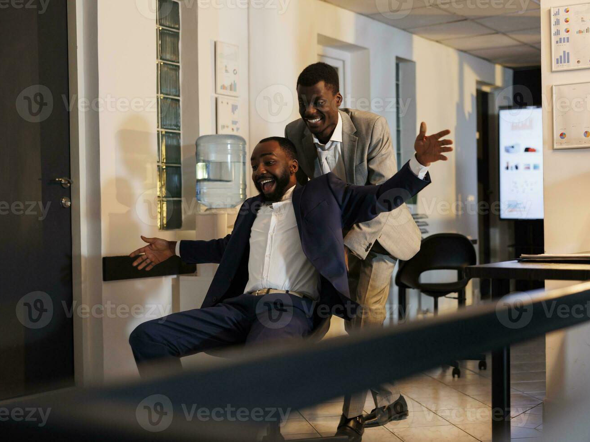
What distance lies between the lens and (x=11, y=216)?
323 cm

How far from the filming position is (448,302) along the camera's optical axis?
21.1ft

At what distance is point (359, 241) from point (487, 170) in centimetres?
535

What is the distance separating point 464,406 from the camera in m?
3.28

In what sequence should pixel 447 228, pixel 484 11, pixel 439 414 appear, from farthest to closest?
pixel 447 228 > pixel 484 11 > pixel 439 414

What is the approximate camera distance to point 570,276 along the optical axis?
2.15m

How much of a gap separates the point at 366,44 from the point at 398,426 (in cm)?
360

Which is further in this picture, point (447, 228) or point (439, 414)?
point (447, 228)

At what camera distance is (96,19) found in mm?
3504

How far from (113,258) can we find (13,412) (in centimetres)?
327

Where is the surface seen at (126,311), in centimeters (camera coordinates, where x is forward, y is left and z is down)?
(363, 92, 50)

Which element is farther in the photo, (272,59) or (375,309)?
(272,59)

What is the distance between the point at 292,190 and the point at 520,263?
3.09 feet

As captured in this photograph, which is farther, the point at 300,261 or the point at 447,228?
the point at 447,228

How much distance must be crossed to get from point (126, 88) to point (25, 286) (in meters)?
1.18

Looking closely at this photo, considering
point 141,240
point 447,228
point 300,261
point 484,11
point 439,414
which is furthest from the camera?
point 447,228

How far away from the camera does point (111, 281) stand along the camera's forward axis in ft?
11.6

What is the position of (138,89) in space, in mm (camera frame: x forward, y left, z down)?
(3708, 874, -740)

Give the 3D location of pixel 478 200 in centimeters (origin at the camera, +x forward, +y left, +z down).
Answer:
(748, -209, -24)

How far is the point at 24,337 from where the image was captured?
10.8 feet

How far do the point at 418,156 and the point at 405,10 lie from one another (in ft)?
11.4

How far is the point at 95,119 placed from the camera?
138 inches

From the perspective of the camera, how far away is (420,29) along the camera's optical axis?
6.02m
